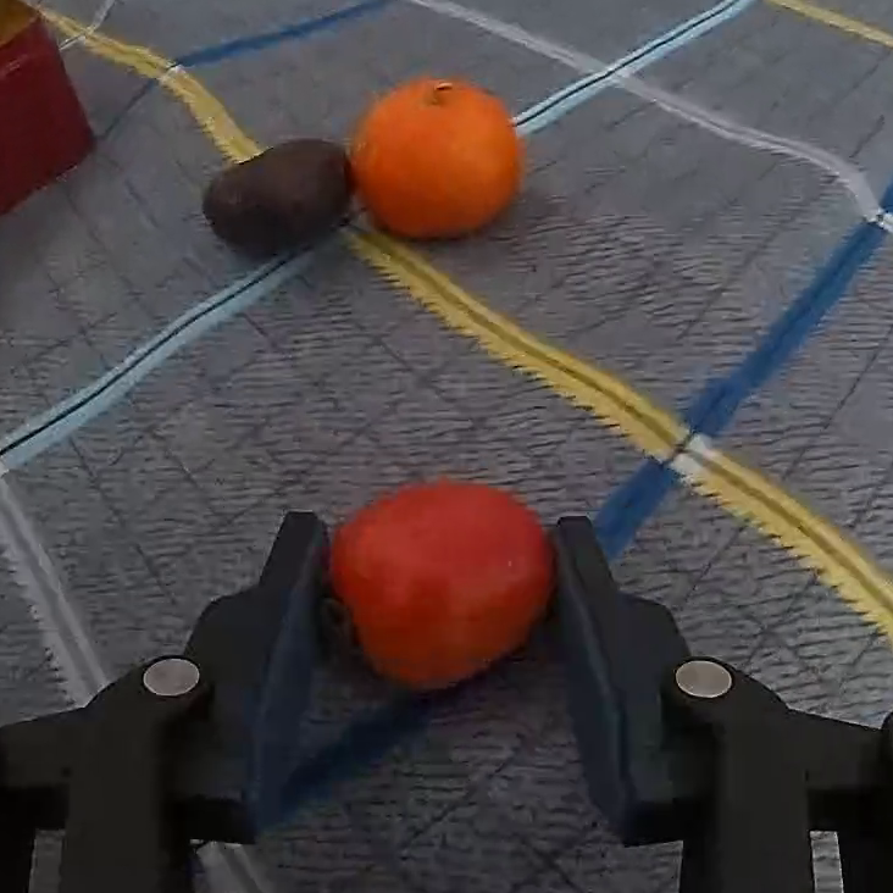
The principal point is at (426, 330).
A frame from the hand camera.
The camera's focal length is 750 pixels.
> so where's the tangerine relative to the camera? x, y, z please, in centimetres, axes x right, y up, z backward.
[0.1, 4.1, -16.7]
